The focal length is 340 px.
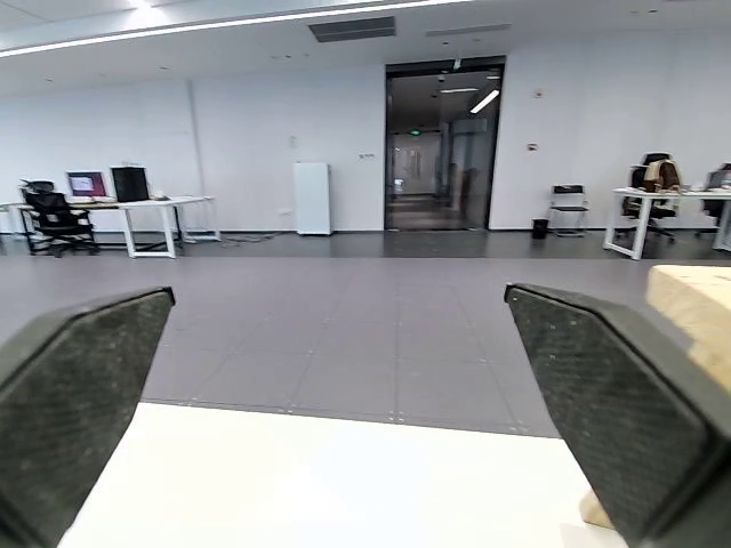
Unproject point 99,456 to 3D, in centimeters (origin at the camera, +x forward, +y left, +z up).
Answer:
(6.8, 5.2, -3.3)

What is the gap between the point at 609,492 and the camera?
62 mm

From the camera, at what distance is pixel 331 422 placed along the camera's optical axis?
1.418 ft

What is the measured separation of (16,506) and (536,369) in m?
0.100

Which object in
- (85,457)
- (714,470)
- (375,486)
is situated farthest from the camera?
(375,486)

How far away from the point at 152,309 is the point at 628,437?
10.2 centimetres

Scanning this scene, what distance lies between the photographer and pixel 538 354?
0.083 meters

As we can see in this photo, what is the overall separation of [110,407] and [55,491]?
0.018m

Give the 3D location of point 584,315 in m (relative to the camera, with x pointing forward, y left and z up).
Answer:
(0.067, -0.043, -0.005)

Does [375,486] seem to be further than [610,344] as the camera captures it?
Yes

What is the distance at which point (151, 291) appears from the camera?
87 millimetres

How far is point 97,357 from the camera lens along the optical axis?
6.8 centimetres

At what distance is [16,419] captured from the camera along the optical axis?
5.0cm

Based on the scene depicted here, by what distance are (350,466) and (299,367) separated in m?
1.492

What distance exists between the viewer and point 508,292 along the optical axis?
9.7 centimetres

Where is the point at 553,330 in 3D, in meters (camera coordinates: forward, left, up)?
(0.076, -0.042, -0.009)

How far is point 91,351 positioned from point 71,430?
14 mm

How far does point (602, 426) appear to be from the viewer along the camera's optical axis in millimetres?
63

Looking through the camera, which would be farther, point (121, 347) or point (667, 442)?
point (121, 347)

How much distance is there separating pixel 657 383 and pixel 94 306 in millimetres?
98

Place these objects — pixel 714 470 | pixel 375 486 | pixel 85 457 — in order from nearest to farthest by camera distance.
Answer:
pixel 714 470, pixel 85 457, pixel 375 486

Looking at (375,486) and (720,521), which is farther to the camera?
(375,486)

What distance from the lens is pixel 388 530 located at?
29.8 centimetres
